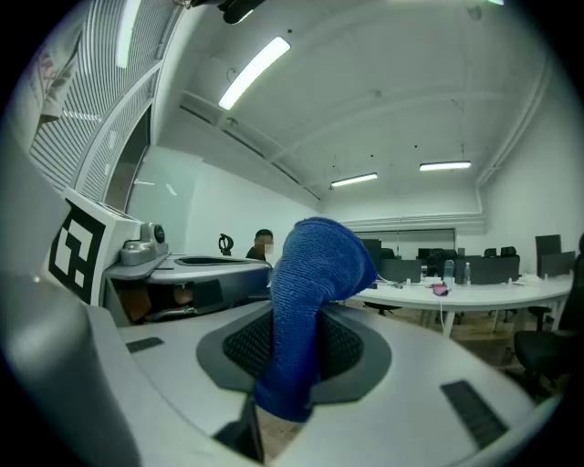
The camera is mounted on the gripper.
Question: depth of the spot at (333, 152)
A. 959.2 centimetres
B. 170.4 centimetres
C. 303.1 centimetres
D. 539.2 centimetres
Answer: C

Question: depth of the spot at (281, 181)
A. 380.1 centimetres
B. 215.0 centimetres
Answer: A

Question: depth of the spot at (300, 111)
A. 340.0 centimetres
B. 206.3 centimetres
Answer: B

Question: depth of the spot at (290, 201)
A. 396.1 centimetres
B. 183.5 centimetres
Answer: A

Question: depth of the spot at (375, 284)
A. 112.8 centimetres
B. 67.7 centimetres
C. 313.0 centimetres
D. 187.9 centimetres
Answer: A

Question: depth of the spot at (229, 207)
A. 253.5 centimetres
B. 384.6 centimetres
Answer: A

